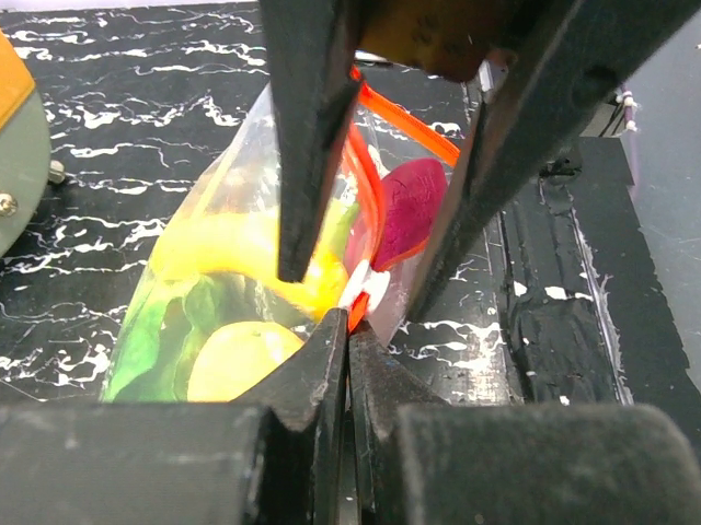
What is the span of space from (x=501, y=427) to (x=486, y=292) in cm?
36.6

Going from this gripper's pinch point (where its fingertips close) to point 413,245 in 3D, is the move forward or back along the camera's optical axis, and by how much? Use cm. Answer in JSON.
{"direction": "forward", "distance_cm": 2.3}

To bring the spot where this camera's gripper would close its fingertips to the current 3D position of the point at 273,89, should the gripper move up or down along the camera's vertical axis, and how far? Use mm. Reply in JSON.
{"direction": "up", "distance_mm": 58}

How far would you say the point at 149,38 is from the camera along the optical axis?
24.42 inches

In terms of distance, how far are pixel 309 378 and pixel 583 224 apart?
388mm

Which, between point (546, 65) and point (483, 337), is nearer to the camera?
point (546, 65)

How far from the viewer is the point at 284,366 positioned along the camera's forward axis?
4.01 inches

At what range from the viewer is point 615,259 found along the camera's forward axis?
0.393 metres

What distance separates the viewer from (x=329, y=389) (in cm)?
9.4

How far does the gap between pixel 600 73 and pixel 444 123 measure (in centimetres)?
42.4

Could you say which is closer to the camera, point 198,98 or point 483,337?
point 483,337

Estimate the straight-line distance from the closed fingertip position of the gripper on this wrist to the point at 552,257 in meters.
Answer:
0.307

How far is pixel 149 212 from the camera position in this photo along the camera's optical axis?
1.492 ft

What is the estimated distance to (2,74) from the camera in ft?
1.265

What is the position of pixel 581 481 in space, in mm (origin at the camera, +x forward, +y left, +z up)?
(30, -15, -14)

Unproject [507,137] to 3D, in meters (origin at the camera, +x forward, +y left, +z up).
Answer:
(0.104, -0.035, 0.028)

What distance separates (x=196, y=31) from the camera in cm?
62.2

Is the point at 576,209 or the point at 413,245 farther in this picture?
the point at 576,209

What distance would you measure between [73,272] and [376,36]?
385mm

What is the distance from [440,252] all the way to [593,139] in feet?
1.385

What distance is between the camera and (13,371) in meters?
0.373

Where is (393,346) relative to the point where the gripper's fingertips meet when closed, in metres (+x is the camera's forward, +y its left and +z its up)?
(0.216, -0.034, -0.044)

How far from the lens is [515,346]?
36.3 centimetres

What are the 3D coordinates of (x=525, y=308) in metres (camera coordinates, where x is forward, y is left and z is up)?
(0.378, -0.140, -0.037)

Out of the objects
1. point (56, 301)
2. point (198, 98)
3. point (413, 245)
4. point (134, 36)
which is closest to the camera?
point (413, 245)

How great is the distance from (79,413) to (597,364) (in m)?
0.380

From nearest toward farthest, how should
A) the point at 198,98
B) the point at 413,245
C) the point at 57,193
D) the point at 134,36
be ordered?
the point at 413,245 < the point at 57,193 < the point at 198,98 < the point at 134,36
